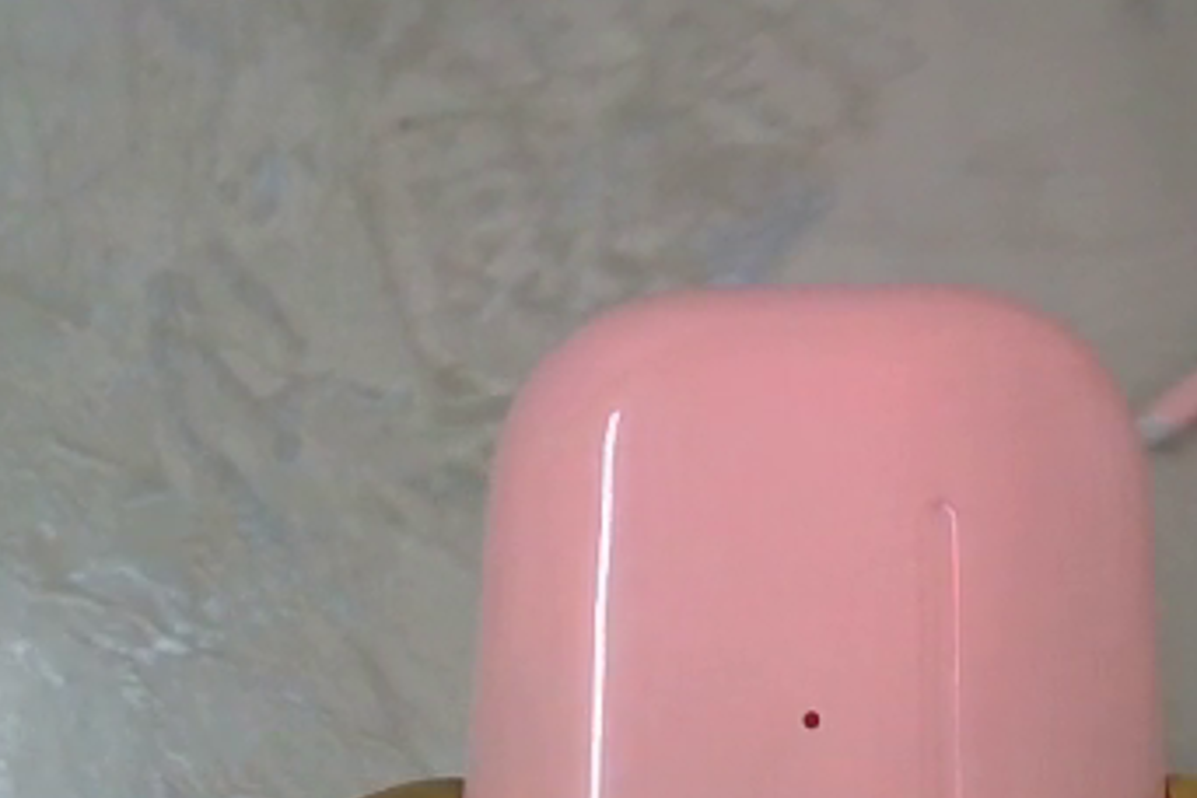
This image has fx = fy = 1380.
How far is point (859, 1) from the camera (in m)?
0.26
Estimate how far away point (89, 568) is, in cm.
19.3
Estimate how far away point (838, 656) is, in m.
0.08
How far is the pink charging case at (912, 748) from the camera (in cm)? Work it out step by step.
Real span ≈ 4.2 cm
Endpoints: (474, 748), (1160, 748)
Span in pixels = 1160 - 474 = 686 px
Depth = focal length × real span / span in pixels = 1380 × 4.2 / 686 = 8.4 cm
